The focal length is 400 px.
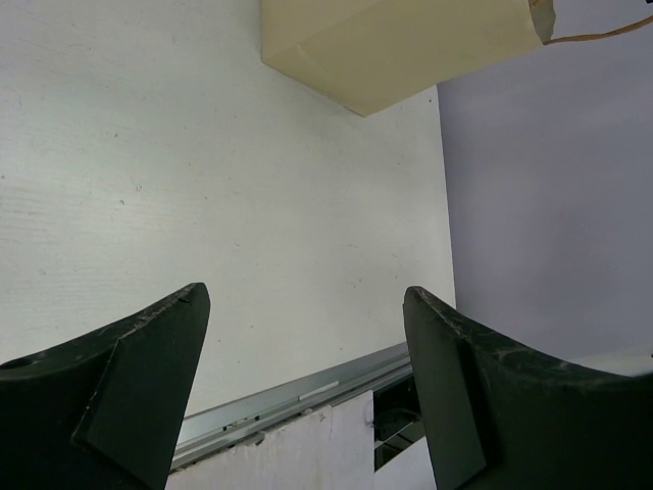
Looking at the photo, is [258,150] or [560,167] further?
[560,167]

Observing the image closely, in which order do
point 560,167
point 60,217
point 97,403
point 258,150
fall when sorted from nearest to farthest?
point 97,403, point 60,217, point 258,150, point 560,167

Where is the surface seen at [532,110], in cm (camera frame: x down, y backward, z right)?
(-26.7, -76.8, 41.3)

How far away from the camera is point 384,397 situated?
0.588m

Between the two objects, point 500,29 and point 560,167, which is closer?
point 500,29

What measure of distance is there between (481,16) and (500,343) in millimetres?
370

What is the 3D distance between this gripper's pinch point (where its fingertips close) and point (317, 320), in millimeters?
354

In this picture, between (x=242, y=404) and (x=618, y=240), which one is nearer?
(x=242, y=404)

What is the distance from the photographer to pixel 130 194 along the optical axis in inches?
13.10

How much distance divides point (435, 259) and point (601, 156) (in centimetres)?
34.0

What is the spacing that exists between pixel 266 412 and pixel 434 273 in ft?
1.426

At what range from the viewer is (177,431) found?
0.120 meters

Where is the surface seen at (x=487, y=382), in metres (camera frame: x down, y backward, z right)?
(0.025, -0.075, 0.032)

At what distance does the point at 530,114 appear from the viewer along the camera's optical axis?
77.1cm

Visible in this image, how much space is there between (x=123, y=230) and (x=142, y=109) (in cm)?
10.8

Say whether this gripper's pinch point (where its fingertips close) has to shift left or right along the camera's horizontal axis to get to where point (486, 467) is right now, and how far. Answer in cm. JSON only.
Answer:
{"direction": "right", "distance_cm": 3.7}

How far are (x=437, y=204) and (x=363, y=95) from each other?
1.059ft

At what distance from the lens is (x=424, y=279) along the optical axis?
721 mm

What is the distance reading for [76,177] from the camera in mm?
302

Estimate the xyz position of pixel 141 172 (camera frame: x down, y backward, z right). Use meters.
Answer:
(-0.066, -0.342, -0.152)

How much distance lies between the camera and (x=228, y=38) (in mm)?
425

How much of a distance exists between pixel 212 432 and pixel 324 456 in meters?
0.166

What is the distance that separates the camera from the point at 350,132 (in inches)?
22.89

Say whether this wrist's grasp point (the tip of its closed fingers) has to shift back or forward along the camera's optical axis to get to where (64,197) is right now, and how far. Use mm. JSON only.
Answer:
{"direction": "forward", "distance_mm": 146}

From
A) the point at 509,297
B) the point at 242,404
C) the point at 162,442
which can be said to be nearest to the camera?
the point at 162,442

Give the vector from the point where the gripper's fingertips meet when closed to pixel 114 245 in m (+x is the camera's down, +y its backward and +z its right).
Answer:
(-0.020, -0.171, -0.159)

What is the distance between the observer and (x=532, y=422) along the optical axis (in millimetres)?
59
